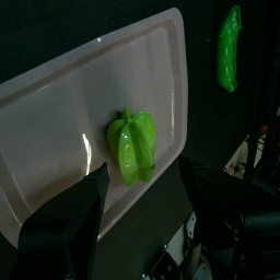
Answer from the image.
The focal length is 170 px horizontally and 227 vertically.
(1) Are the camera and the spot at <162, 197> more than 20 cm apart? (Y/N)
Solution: Y
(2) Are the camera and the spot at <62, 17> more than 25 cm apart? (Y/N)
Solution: N
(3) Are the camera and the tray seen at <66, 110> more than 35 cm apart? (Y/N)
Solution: N
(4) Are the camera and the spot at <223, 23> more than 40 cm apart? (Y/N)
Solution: N
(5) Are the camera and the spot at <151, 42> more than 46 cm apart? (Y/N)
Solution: N
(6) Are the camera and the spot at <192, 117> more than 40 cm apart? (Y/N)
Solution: N
